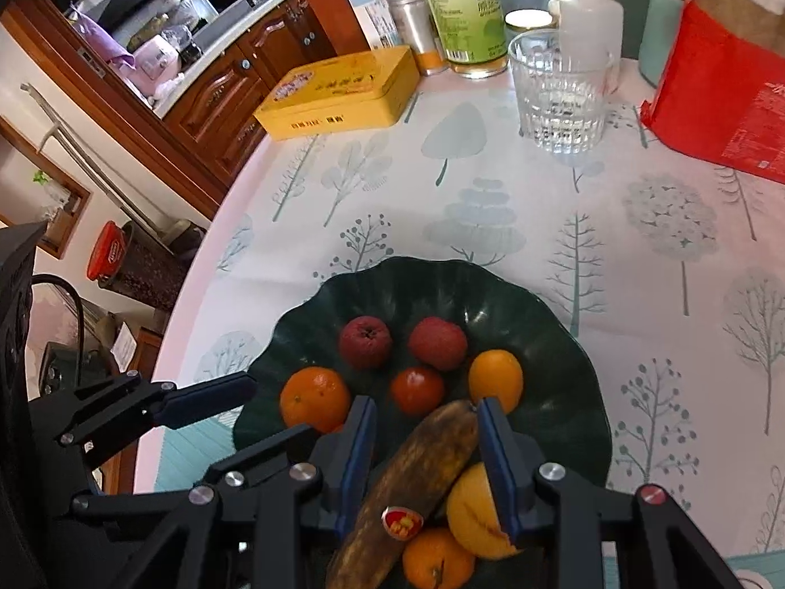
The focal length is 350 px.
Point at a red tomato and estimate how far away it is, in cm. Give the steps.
Pixel: (416, 389)
Edge pixels: (397, 405), (439, 375)
Size in pixels = √((439 − 397)² + (405 − 375)²) = 52 px
Physical size ≈ 3.0 cm
Distance = focal length × physical size / size in pixels = 350 × 3.0 / 52 = 20.2 cm
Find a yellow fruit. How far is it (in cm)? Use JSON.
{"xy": [473, 520], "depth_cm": 13.6}
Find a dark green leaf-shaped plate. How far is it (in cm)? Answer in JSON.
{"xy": [561, 410], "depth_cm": 17.8}
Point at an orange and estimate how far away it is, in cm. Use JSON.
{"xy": [438, 566], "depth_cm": 14.5}
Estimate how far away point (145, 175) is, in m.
0.835
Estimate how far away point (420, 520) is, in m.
0.161
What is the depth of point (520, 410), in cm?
19.2
